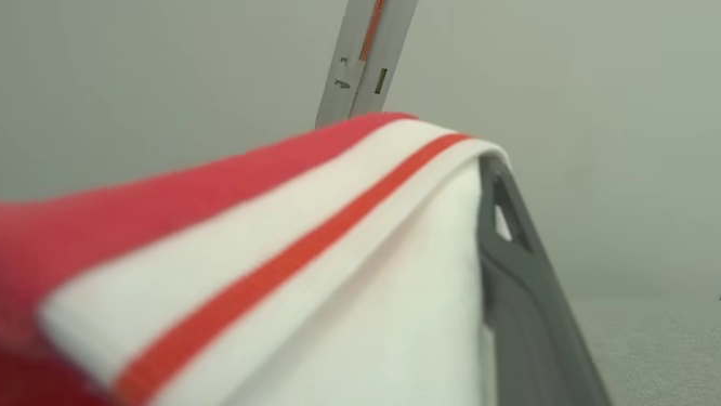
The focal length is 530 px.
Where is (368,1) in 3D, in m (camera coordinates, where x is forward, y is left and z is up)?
(0.622, -0.008, 0.242)

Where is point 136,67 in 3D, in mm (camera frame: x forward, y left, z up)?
(610, 242, 149)

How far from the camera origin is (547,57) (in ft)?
2.317

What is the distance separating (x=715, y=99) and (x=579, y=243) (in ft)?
1.143

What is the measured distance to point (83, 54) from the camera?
0.591m

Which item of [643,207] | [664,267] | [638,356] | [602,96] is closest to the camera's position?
[638,356]

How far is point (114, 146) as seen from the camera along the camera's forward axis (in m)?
0.653

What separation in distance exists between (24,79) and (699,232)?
1121mm

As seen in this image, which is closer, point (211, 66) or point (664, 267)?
point (211, 66)

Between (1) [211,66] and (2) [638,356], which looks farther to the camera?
(1) [211,66]

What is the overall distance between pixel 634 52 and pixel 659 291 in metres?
0.570

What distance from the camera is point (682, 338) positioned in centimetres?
54.4

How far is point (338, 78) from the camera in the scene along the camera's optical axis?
2.189 feet

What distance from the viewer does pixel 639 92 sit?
0.775m

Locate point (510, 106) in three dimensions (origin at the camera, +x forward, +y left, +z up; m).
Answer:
(0.736, -0.216, 0.137)

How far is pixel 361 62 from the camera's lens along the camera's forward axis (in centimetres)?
66.2

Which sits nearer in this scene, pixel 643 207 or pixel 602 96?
pixel 602 96

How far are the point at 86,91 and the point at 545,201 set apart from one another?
0.652 meters

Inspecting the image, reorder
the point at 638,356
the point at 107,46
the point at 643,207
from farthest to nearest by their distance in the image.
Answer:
the point at 643,207 → the point at 107,46 → the point at 638,356

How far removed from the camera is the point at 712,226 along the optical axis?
99.4 cm

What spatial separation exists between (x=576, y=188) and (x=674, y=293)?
44.5cm

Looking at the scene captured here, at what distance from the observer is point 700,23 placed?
732 mm

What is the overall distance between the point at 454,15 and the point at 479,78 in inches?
3.87
